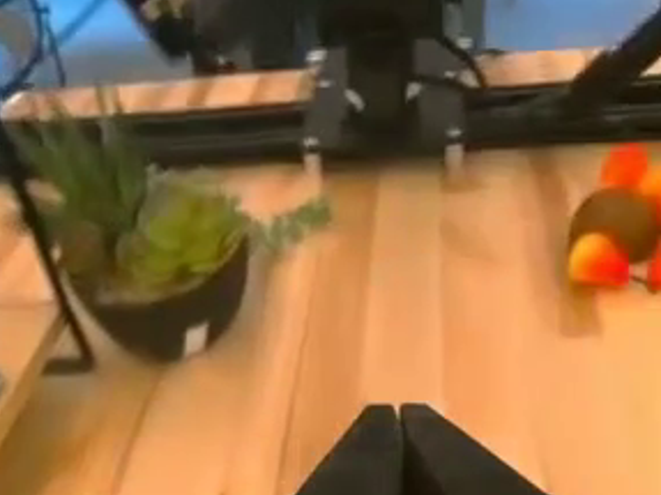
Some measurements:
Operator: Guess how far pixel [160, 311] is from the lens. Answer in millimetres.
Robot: Roughly 390 mm
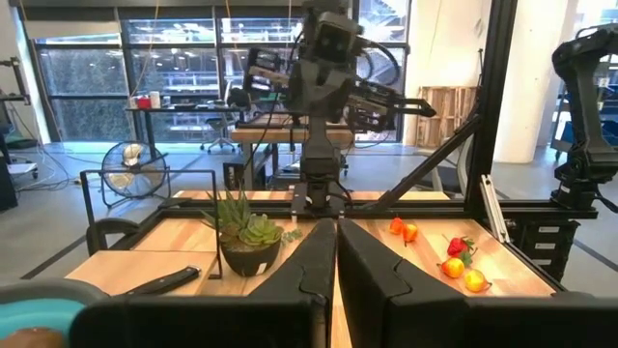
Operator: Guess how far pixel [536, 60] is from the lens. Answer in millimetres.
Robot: Roughly 3309 mm
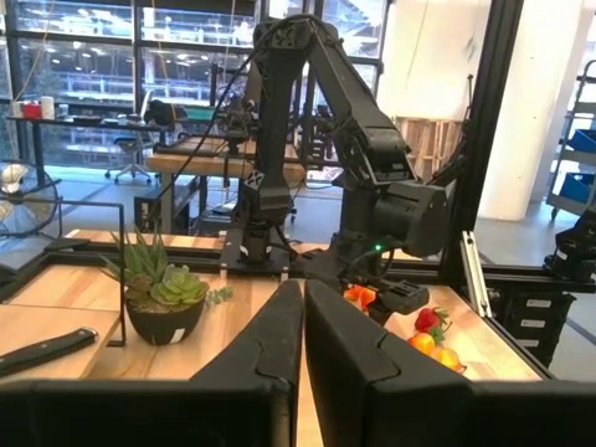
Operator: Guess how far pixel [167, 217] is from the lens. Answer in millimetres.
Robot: Roughly 1922 mm
